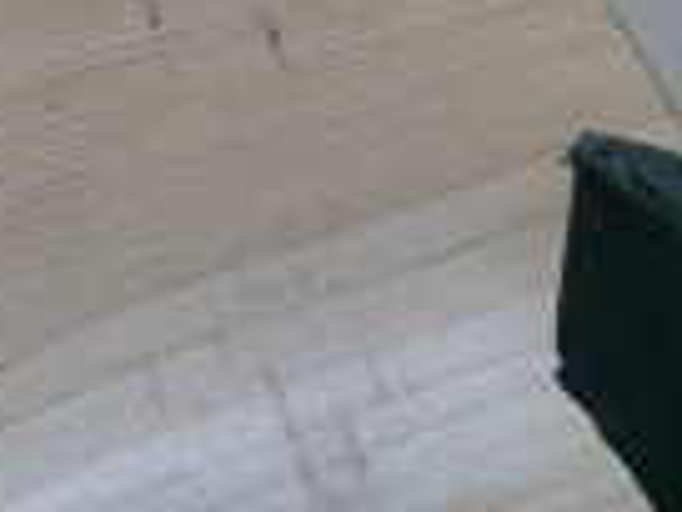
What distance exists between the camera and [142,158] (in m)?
0.198

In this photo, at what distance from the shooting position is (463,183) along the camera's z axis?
7.89 inches

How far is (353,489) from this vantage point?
17.9 centimetres

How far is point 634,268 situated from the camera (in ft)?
0.320

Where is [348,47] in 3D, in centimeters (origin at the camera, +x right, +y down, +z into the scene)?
(0.1, -4.0, 20.9)

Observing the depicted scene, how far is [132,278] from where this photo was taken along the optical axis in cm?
19.0

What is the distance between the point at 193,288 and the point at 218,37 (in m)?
0.052

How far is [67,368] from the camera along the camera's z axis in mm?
183

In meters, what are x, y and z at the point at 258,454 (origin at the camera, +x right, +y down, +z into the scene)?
(-0.014, 0.032, 0.180)

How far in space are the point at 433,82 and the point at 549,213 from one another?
1.26 inches

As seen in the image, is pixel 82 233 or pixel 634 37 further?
pixel 634 37

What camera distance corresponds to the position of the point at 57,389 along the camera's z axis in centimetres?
18.2

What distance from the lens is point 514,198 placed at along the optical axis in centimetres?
20.0

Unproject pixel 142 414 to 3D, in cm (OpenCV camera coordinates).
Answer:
(-3.3, 2.6, 18.1)

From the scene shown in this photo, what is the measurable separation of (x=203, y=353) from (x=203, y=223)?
2.4cm

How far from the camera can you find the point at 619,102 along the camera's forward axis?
0.684ft

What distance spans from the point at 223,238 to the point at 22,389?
4.3 cm

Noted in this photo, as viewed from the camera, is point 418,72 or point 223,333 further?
point 418,72

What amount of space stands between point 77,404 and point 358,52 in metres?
0.084

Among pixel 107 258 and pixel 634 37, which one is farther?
pixel 634 37

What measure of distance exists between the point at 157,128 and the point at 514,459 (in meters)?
0.084
